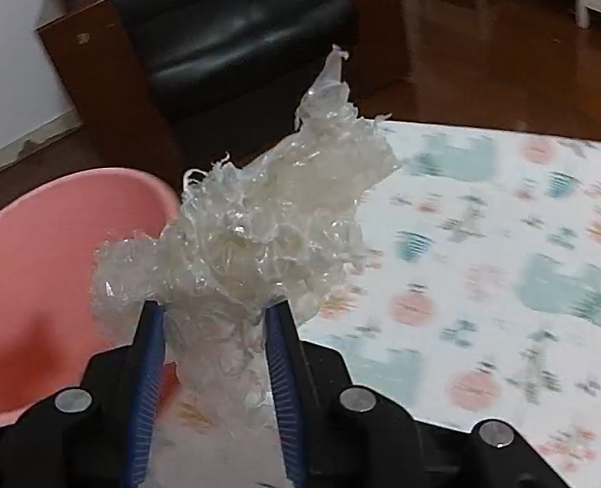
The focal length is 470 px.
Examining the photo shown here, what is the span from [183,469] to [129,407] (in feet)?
0.484

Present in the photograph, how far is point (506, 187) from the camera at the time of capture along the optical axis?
0.282 m

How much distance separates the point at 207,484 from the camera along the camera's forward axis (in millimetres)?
198

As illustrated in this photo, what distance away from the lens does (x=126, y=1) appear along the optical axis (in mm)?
1174

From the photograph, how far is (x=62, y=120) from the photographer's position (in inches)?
63.26

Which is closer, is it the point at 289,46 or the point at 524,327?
the point at 524,327

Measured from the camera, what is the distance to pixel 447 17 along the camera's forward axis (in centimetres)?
159.2

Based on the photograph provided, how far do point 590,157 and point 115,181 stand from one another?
0.349 metres

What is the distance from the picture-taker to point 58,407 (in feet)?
0.237

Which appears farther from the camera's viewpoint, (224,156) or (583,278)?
(224,156)

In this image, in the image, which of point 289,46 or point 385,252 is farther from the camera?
point 289,46

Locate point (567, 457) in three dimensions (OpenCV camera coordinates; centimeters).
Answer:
(12.5, 9.8, 17.1)

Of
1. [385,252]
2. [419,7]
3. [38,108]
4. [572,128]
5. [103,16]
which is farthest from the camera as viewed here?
[419,7]

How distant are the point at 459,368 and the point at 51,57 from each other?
3.162 ft

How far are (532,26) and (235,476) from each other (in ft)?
5.704

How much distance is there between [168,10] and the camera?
4.063 ft

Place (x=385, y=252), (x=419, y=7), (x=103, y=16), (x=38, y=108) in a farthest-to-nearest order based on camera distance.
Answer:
(x=419, y=7) > (x=38, y=108) > (x=103, y=16) > (x=385, y=252)

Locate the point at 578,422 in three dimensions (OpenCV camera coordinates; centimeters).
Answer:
(13.4, 8.5, 18.0)

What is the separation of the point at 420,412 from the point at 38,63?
1749 mm

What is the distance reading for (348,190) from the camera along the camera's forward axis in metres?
0.147

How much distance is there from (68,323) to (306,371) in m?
0.387

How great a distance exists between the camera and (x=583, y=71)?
1172 mm

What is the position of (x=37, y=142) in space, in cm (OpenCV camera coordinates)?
(-102.9, -39.0, 159.8)
